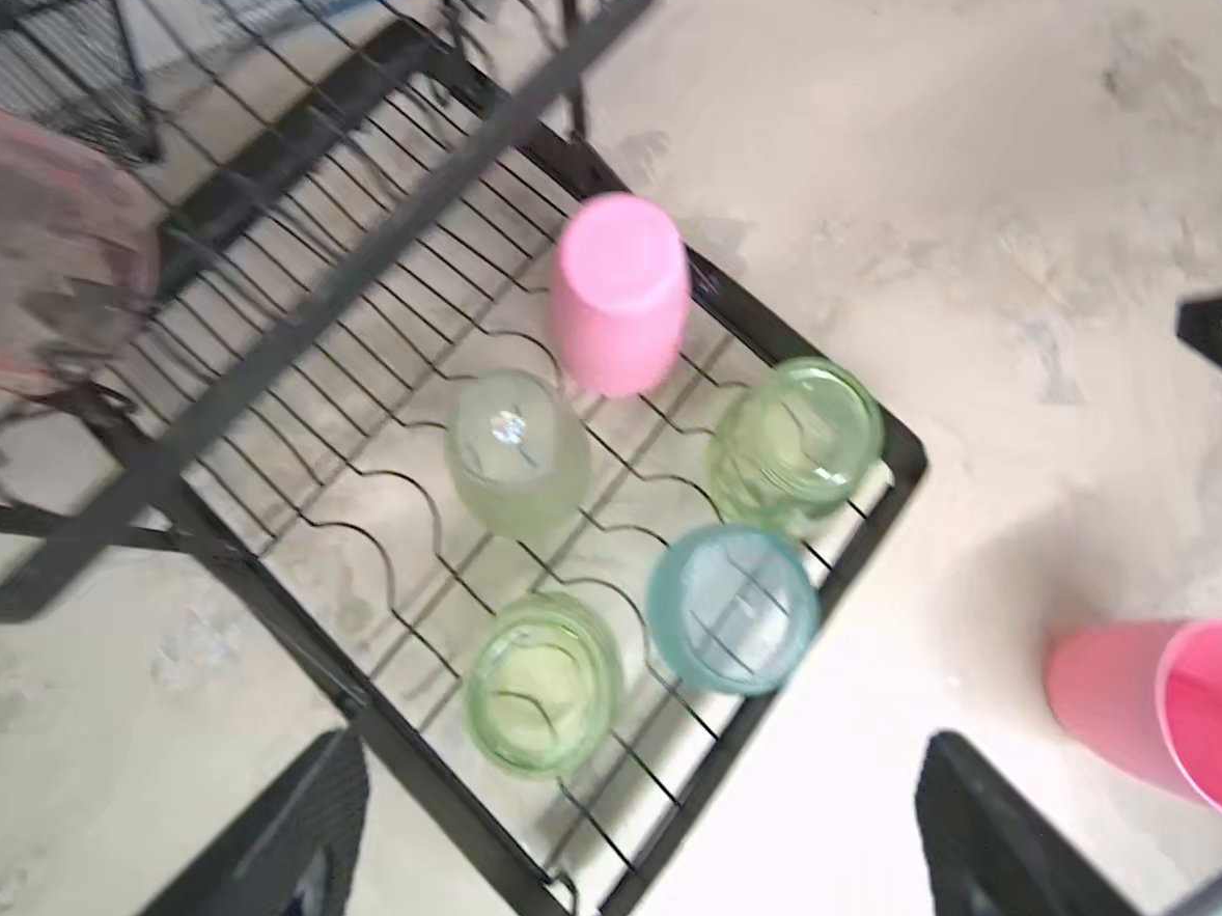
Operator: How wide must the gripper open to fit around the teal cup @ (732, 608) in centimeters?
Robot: 7.0 cm
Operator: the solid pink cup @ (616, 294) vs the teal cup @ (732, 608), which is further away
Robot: The solid pink cup
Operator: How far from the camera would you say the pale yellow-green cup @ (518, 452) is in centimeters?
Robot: 30.9 cm
